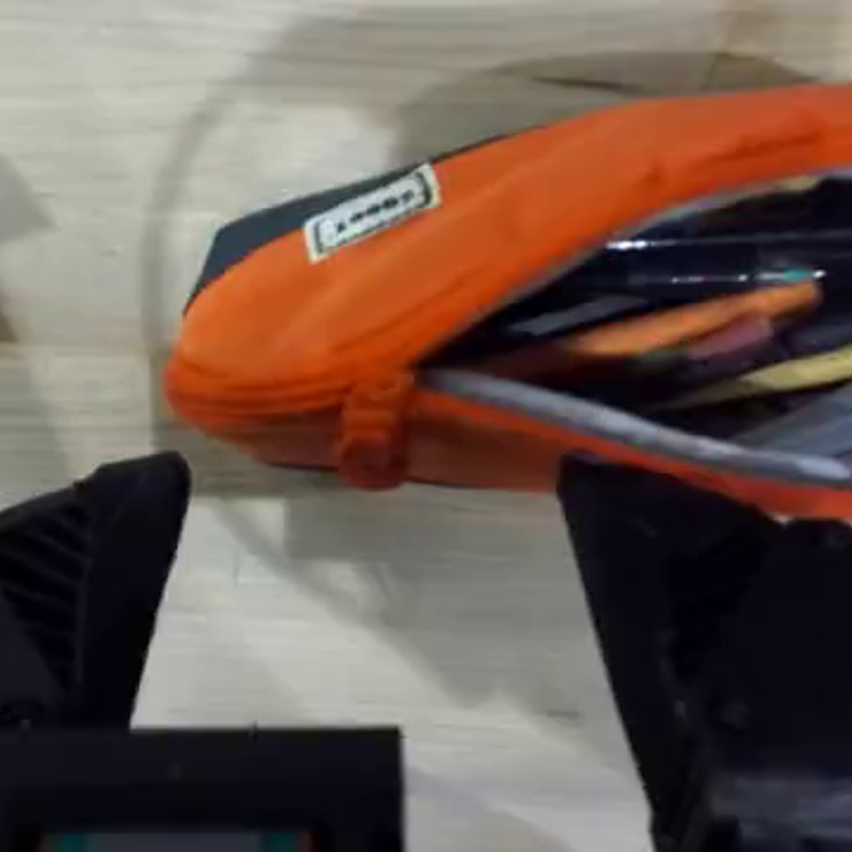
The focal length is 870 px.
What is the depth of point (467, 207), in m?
0.20
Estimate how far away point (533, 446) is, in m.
0.19
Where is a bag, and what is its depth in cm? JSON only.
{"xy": [360, 280], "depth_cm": 19.8}
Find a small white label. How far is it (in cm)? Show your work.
Pixel: (382, 209)
Edge pixels: (306, 243), (437, 182)
Size in pixels = √((437 - 306)² + (243 - 182)²) = 145 px
Physical size ≈ 3.7 cm
Distance from the camera = focal length × physical size / size in pixels = 870 × 3.7 / 145 = 22.2 cm
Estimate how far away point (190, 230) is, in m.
0.27
